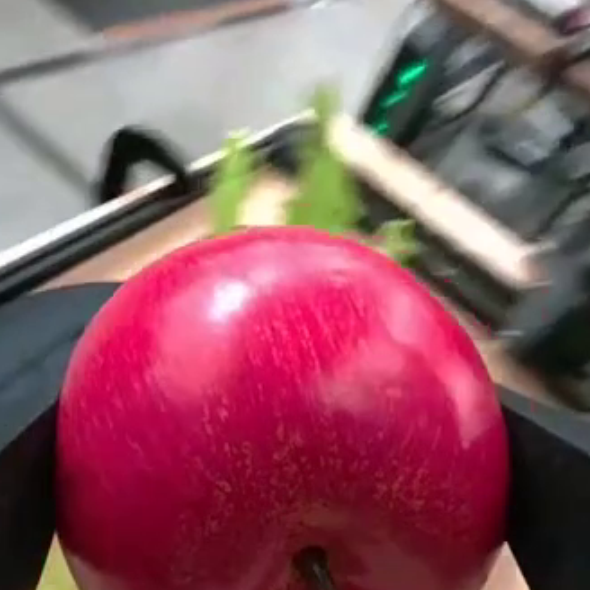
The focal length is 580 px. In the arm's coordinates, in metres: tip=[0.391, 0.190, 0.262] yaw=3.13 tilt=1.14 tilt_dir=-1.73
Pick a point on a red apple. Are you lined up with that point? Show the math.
Red apple: pixel (283, 421)
Where the gripper would land if lowered vertically: (285, 410)
Offset right in the image ≈ -0.012 m
Offset up in the image ≈ -0.020 m
Image right, in the arm's axes = (cos(yaw), sin(yaw)) = (cos(3.13), sin(3.13)) = (-1.000, 0.012)
Image up, in the arm's axes = (-sin(yaw), cos(yaw)) = (-0.012, -1.000)
Move = offset right × image right + offset up × image up = -0.012 × (-1.000, 0.012) + (-0.020) × (-0.012, -1.000) = (0.012, 0.020) m
Goal = tip + move = (0.391, 0.190) + (0.012, 0.020) = (0.403, 0.210) m
Length of the move = √(0.012² + 0.020²) = 0.023 m
Lined up (within 0.02 m)? 0.023 ≥ 0.02, so no
